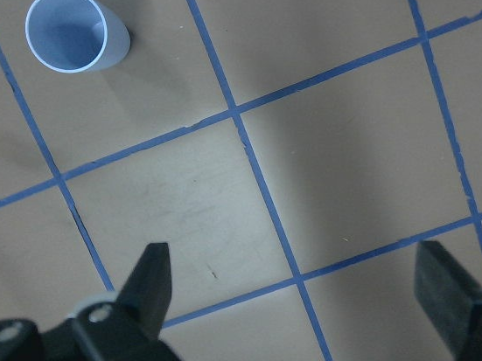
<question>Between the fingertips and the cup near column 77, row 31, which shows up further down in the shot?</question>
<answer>The fingertips</answer>
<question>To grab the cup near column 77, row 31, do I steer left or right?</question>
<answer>left</answer>
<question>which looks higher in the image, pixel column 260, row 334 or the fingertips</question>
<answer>The fingertips</answer>
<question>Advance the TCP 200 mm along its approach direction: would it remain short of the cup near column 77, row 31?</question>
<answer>Yes</answer>
